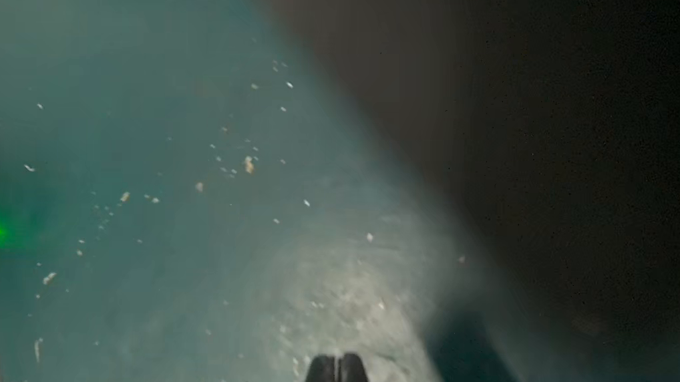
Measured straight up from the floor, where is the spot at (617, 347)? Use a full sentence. Measured up from the floor, the spot at (617, 347) is at 0.0 cm.
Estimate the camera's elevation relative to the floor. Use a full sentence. The camera is 12.9 cm above the floor.
